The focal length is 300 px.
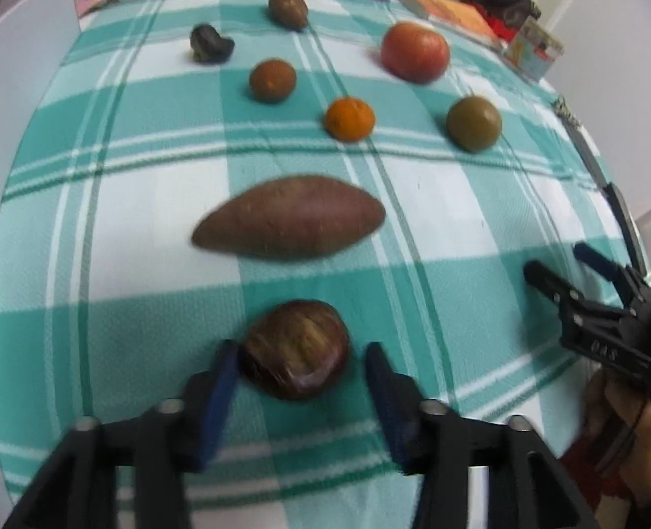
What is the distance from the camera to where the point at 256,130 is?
17.3 cm

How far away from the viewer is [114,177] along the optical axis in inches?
5.41

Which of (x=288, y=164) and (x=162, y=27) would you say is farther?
(x=162, y=27)

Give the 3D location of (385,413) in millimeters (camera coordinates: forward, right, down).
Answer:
(83, 19, 45)

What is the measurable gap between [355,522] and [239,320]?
0.111 meters

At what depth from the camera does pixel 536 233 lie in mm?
212

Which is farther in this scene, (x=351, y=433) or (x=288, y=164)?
(x=288, y=164)

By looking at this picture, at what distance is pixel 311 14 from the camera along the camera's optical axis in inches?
10.94

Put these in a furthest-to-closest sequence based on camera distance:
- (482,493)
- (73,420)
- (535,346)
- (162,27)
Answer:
1. (162,27)
2. (535,346)
3. (482,493)
4. (73,420)

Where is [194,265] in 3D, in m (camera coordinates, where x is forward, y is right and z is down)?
(0.132, -0.061, 0.000)

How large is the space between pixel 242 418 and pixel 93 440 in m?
0.069

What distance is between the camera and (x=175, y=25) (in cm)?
21.7

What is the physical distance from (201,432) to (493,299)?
0.573ft

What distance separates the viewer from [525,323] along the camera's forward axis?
0.171 meters

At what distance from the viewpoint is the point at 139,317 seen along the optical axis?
116 mm

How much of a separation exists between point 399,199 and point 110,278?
165 mm

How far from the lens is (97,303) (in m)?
0.111

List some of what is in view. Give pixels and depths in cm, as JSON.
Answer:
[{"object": "dark brown wrinkled fruit", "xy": [296, 347], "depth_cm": 10.8}, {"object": "red apple", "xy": [415, 52], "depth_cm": 21.6}, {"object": "green-and-white checked cloth", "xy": [146, 289], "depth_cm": 12.1}, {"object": "sweet potato", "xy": [288, 218], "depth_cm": 12.0}, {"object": "green-brown round fruit", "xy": [473, 124], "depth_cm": 19.9}]
